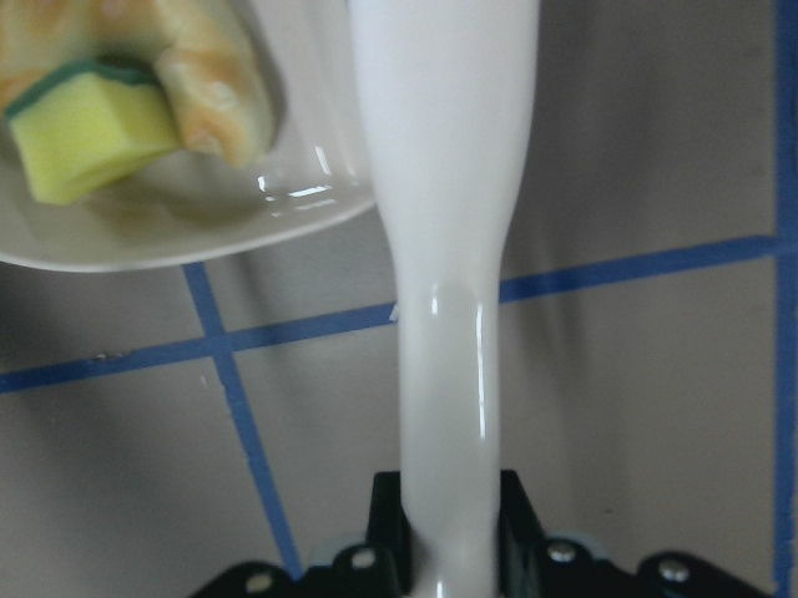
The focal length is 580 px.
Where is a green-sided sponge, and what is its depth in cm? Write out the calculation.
Location: (92, 123)
Opposite edges: (21, 157), (160, 89)
Size in pixels = √((160 - 21)² + (157 - 89)²) = 155 px
Physical size ≈ 4.8 cm
Depth = focal length × physical size / size in pixels = 580 × 4.8 / 155 = 18.0 cm
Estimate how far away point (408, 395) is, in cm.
13.3
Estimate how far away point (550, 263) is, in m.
0.24
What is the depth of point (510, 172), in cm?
12.5
